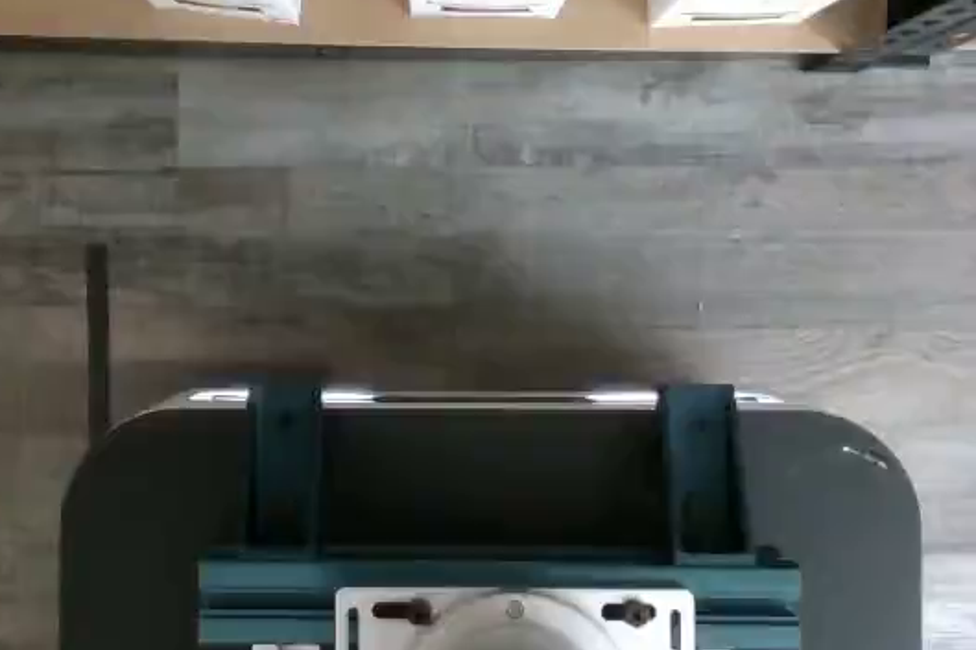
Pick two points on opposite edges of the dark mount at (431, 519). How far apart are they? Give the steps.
Physical size: about 49.9 cm
Edges: (61, 519), (919, 519)
Apparent size = 919 - 61 = 858 px
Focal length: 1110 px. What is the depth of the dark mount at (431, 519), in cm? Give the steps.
Distance = focal length * physical size / apparent size = 1110 * 49.9 / 858 = 64.6 cm
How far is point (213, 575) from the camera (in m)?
0.596
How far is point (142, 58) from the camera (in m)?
0.990
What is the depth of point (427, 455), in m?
0.651
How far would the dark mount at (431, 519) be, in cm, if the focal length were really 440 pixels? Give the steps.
Distance = focal length * physical size / apparent size = 440 * 49.9 / 858 = 25.6 cm
